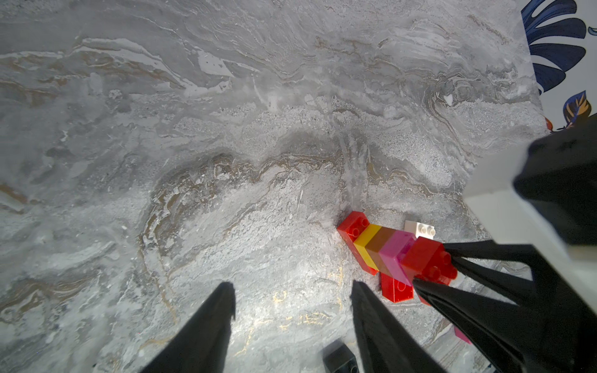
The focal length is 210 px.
Distance between end-effector fingertips and the red lego brick near [396, 292], in cm?
21.1cm.

What distance lies between the pink brick near [401, 241] and the tips of the gripper, in cm?
14.9cm.

